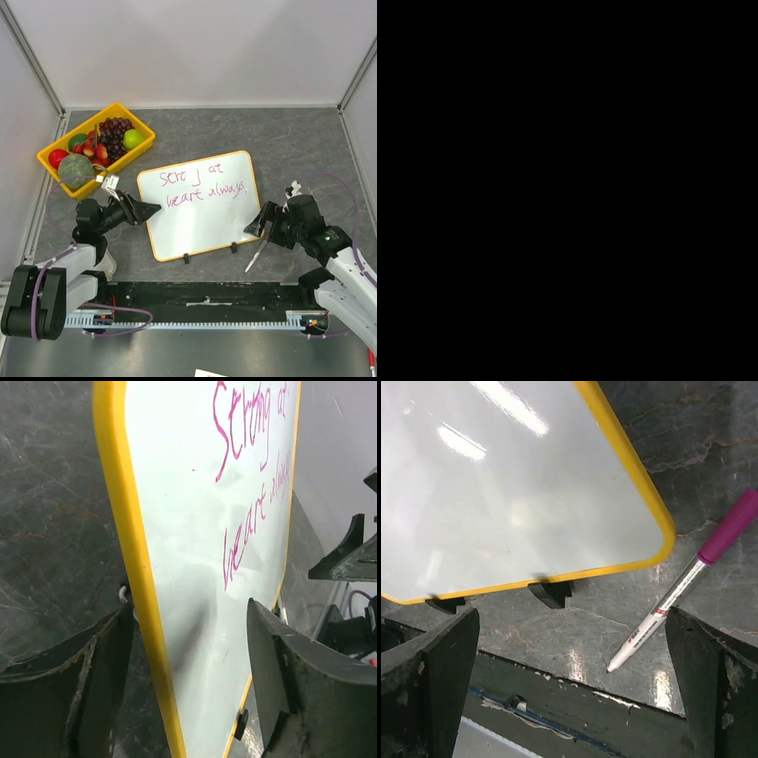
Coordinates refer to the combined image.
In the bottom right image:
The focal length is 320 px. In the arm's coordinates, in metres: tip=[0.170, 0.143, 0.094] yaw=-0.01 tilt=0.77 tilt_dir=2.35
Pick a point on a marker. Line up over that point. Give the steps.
Marker: at (686, 588)
Where the gripper would land: (645, 566)
Error right in the image ~ 0.030 m
Error up in the image ~ -0.009 m
Image right, in the arm's axes = (cos(yaw), sin(yaw)) = (cos(-0.01), sin(-0.01)) = (1.000, -0.010)
Image up, in the arm's axes = (-sin(yaw), cos(yaw)) = (0.010, 1.000)
Move = error right * image right + error up * image up = 0.030 * (1.000, -0.010) + (-0.009) * (0.010, 1.000) = (0.030, -0.009) m
New position = tip + move = (0.170, 0.143) + (0.030, -0.009) = (0.200, 0.134) m
Length of the move = sqrt(0.030**2 + (-0.009)**2) = 0.031 m
Lined up before moving (within 0.02 m)? 0.031 >= 0.02, so no
